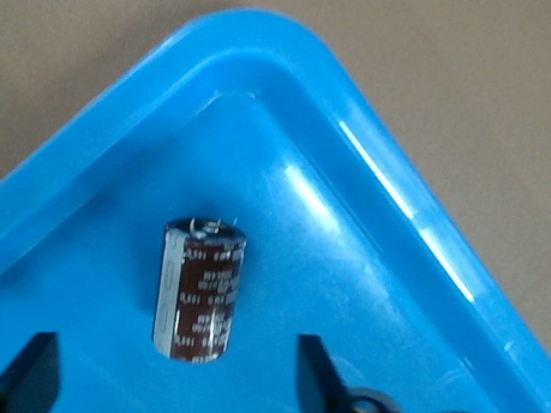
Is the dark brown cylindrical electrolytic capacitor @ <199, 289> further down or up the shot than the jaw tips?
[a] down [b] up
b
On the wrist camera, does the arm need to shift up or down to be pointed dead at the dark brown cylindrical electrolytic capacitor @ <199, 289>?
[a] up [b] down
a
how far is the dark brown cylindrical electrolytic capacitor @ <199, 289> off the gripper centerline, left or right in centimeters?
0.8 centimeters right.
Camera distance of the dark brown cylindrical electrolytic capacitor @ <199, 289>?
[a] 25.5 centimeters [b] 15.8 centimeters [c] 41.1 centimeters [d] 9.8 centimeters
b
